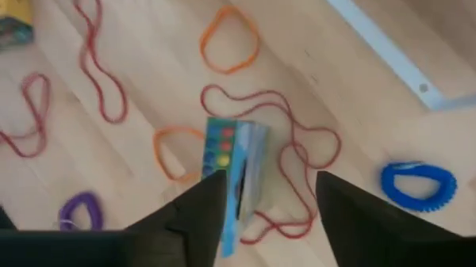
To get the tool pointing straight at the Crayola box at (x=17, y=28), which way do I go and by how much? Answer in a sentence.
In the wrist camera view, aligning the jaws with the Crayola box at (x=17, y=28) takes a move of 10.4 inches to the left and 2.7 inches up.
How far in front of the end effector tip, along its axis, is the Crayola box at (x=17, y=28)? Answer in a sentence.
To be level with the Crayola box at (x=17, y=28), the gripper must still advance 8.0 inches.
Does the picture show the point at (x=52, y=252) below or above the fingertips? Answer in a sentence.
The point at (x=52, y=252) appears below the fingertips in the picture.
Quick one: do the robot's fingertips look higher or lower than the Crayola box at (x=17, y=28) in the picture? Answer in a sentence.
In the picture, the robot's fingertips appear lower than the Crayola box at (x=17, y=28).
